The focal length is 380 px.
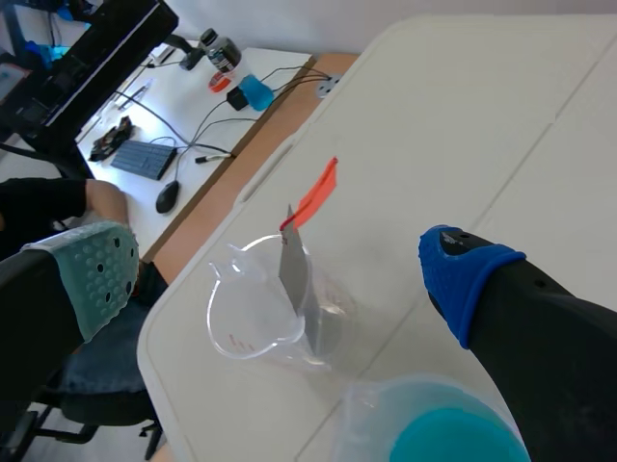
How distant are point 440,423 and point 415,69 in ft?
1.20

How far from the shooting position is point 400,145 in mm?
385

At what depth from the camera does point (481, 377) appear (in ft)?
0.81

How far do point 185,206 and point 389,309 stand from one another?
779mm

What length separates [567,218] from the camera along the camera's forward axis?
10.57 inches

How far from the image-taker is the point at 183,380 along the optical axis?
38.1cm

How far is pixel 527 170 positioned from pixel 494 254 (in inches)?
9.99

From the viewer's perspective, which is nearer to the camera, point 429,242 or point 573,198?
point 429,242

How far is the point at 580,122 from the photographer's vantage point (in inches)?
11.69

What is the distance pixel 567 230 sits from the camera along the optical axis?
26.5 centimetres

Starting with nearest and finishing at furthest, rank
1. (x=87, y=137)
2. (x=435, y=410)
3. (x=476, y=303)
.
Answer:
(x=476, y=303), (x=435, y=410), (x=87, y=137)

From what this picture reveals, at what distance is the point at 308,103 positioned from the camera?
0.92 m

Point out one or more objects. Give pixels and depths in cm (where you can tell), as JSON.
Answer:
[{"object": "keyboard", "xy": [146, 159], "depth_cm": 122.9}, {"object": "beaker", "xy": [253, 326]}, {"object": "plate", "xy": [294, 272]}]

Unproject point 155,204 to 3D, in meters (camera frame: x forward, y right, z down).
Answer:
(1.015, -0.427, -0.067)

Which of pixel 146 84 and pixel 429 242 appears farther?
pixel 146 84

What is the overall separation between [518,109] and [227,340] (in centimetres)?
31.5

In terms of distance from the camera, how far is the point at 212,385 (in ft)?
1.18

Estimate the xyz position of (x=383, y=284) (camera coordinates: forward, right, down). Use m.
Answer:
(0.320, 0.058, 0.047)
